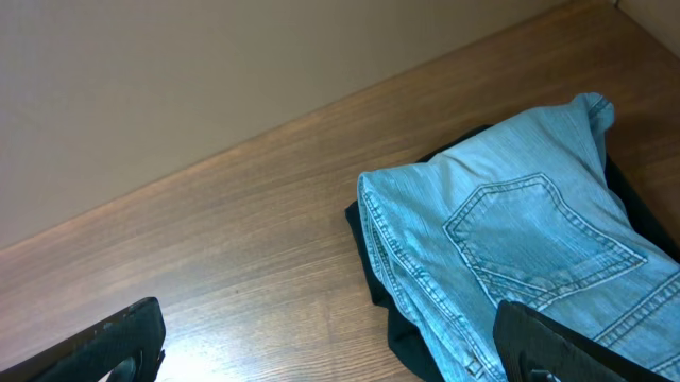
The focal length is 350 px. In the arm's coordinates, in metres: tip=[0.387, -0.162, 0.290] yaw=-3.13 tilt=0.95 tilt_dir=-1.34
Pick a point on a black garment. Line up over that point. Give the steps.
Black garment: pixel (409, 329)
Going straight down, the gripper lands at: (419, 356)
Offset right in the image ≈ -0.006 m
Offset up in the image ≈ 0.022 m
Image right, in the arm's axes = (cos(yaw), sin(yaw)) = (cos(-3.13), sin(-3.13)) = (-1.000, -0.012)
Image up, in the arm's axes = (-sin(yaw), cos(yaw)) = (0.012, -1.000)
Move = offset right × image right + offset up × image up = -0.006 × (-1.000, -0.012) + 0.022 × (0.012, -1.000) = (0.006, -0.022) m
Target = tip + move = (0.387, -0.162) + (0.006, -0.022) = (0.393, -0.184) m
Distance to move = √(0.006² + (-0.022)²) = 0.023 m
Lined up to begin with (within 0.02 m)? 0.023 ≥ 0.02, so no
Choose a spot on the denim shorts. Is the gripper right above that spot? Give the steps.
Denim shorts: pixel (510, 244)
Going straight down, the gripper lands at: (419, 356)
Offset right in the image ≈ 0.093 m
Offset up in the image ≈ 0.091 m
Image right, in the arm's axes = (cos(yaw), sin(yaw)) = (cos(-3.13), sin(-3.13)) = (-1.000, -0.012)
Image up, in the arm's axes = (-sin(yaw), cos(yaw)) = (0.012, -1.000)
Move = offset right × image right + offset up × image up = 0.093 × (-1.000, -0.012) + 0.091 × (0.012, -1.000) = (-0.092, -0.092) m
Target = tip + move = (0.387, -0.162) + (-0.092, -0.092) = (0.295, -0.254) m
Distance to move = √((-0.092)² + (-0.092)²) = 0.130 m
Lined up (within 0.02 m)? 0.130 ≥ 0.02, so no
